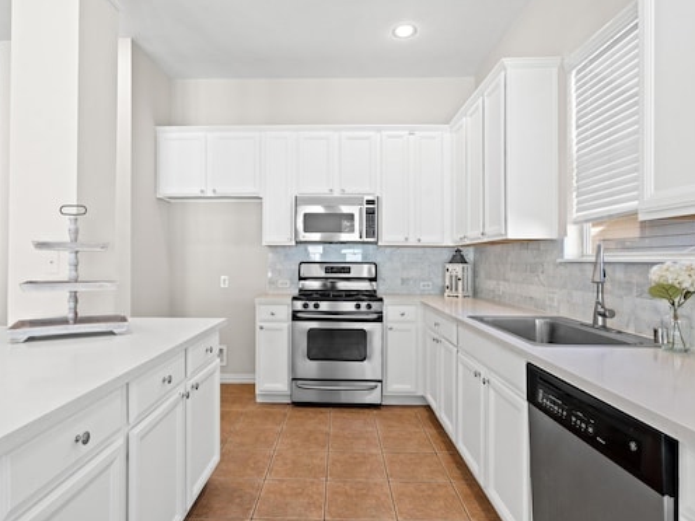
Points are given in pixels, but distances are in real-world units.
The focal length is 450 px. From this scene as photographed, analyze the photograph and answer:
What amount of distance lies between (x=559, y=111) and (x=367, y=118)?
202cm

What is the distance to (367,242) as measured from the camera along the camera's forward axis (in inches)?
158

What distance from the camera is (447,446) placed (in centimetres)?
302

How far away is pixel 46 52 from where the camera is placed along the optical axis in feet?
6.78

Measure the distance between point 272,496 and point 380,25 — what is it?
3169 mm

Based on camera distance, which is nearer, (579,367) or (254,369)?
(579,367)

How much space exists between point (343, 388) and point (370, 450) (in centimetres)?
79

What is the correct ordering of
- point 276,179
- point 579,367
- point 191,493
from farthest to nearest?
1. point 276,179
2. point 191,493
3. point 579,367

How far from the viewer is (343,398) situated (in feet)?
12.1

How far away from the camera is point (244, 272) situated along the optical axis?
435 centimetres

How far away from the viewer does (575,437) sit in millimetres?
1358

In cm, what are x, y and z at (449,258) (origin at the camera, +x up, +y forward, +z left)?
(2, 431, -95)

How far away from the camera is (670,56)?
4.36 ft

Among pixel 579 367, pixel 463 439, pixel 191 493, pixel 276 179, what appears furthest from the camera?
pixel 276 179

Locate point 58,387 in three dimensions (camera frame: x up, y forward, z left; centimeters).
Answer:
(-32, 113, 74)

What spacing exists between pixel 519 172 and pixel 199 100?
308 centimetres

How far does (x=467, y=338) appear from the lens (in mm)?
2521

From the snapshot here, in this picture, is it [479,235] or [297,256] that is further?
[297,256]

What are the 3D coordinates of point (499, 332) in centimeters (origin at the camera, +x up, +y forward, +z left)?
(-33, 207, -68)

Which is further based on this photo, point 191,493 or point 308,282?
point 308,282

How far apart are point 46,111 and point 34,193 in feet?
1.28

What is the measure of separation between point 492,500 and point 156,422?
1497 millimetres

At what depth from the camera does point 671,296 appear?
1539mm
